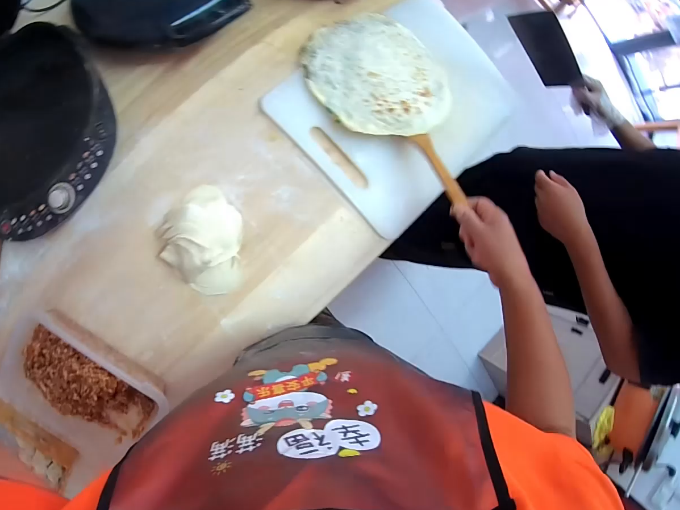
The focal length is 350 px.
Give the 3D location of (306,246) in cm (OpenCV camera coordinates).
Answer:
(-5.0, -1.2, 52.0)

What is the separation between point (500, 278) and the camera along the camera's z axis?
1.346 feet

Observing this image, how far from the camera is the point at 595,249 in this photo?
1.448ft

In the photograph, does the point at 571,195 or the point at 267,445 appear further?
the point at 571,195

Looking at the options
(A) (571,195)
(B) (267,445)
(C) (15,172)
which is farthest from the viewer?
(A) (571,195)

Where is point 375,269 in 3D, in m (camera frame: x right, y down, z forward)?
(0.155, 0.063, 1.522)

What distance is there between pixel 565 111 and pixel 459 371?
1.220 meters

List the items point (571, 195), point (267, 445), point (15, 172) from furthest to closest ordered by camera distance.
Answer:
point (571, 195)
point (15, 172)
point (267, 445)

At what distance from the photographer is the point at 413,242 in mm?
915

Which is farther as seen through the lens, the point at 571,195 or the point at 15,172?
the point at 571,195

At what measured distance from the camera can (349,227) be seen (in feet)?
1.748

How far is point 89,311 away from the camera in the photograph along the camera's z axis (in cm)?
42.1

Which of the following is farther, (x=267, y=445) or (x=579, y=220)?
(x=579, y=220)

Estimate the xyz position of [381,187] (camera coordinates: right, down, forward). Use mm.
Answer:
(66, -104, 528)

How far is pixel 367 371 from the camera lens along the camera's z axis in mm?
314

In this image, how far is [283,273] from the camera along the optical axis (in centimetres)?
51.6

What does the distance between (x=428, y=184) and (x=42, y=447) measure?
0.802 metres

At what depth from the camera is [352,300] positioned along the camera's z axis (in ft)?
4.582

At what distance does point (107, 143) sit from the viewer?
36.6 cm

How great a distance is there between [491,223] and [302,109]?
0.312m

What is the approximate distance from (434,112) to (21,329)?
73.7 centimetres

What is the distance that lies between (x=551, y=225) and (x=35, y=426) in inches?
36.39

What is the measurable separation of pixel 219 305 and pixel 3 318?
0.384 metres
